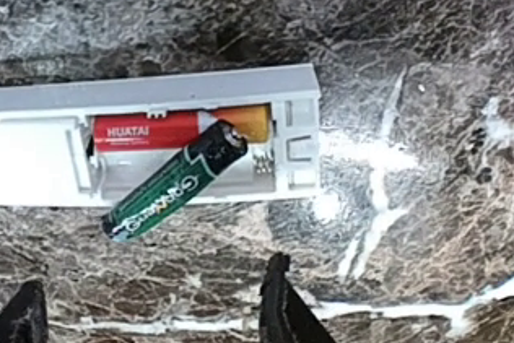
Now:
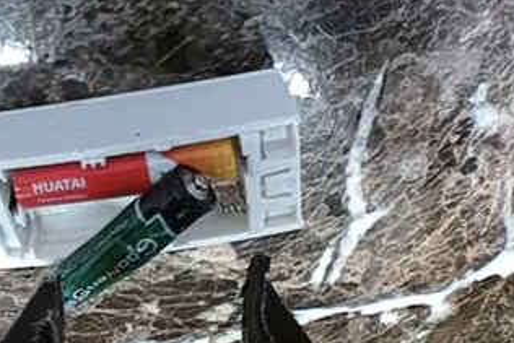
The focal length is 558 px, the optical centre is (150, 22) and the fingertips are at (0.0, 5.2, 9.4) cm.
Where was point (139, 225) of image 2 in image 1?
[185, 164]
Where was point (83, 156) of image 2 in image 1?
[149, 108]
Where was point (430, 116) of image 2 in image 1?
[445, 122]
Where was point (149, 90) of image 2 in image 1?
[209, 72]
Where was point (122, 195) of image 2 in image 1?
[176, 146]
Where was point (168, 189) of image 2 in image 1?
[210, 136]
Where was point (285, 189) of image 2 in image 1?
[305, 154]
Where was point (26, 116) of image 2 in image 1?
[110, 83]
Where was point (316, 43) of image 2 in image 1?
[344, 46]
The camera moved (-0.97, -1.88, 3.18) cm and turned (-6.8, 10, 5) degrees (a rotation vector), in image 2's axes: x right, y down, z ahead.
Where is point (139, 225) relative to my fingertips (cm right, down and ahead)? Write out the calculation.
In image 1: (185, 164)
Lens distortion: small
Corrected for the turn = (185, 164) rotated by (6.8, -10, -5) degrees = (97, 96)
Parallax in y = 96 - 225 = -129 px
Pixels from centre = 96 - 22 = 74 px
Depth = (focal length × move down - pixels from centre × move ahead) / parallax = (558 × (-1.88) - 74 × 3.18) / (-129) = (-1049.04 - 235.32) / (-129) = -1284.36 / (-129) = 10.0 cm
Right of the camera ≈ -0.2 cm
Down from the camera ≈ 3.8 cm
Offset = (right, down, depth) - fingertips = (-0.2, 3.8, 10.0) - (0.0, 5.2, 9.4) = (-0.2, -1.4, 0.6) cm
Between the fingers? maybe
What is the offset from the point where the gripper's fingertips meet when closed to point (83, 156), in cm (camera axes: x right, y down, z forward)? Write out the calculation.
In image 1: (149, 108)
Lens distortion: small
Corrected for the turn = (149, 108) rotated by (6.8, -10, -5) degrees = (56, 46)
Parallax in y = 46 - 156 = -110 px
Pixels from centre = 46 - 22 = 24 px
Depth = (focal length × move down - pixels from centre × move ahead) / parallax = (558 × (-1.88) - 24 × 3.18) / (-110) = (-1049.04 - 76.32) / (-110) = -1125.36 / (-110) = 10.2 cm
Right of the camera = (x - centre x) × depth / focal length = (83 - 150) × 10.2 / 558 = -1.2 cm
Down from the camera = (y - centre y) × depth / focal length = (156 - 22) × 10.2 / 558 = 2.4 cm
Offset = (right, down, depth) - fingertips = (-1.2, 2.4, 10.2) - (0.0, 5.2, 9.4) = (-1.2, -2.8, 0.8) cm
Between the fingers? no
